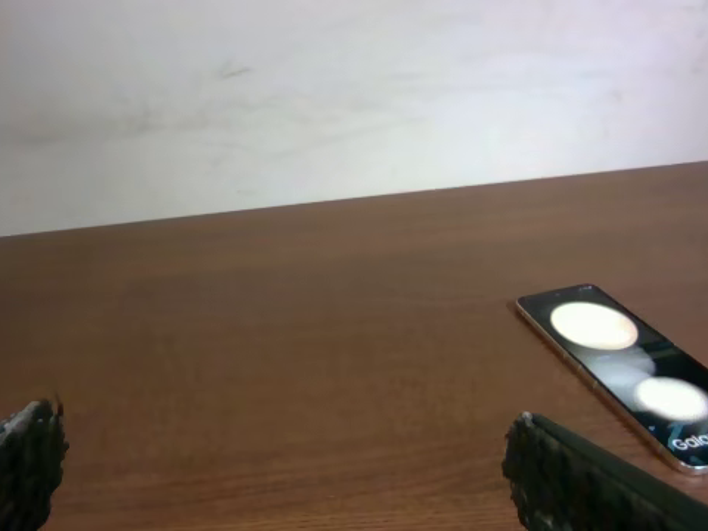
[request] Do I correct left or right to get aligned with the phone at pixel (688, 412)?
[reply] Right.
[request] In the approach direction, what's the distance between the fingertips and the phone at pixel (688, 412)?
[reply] 146 millimetres.
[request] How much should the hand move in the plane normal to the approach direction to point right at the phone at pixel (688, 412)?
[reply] Right by 235 millimetres, down by 130 millimetres.
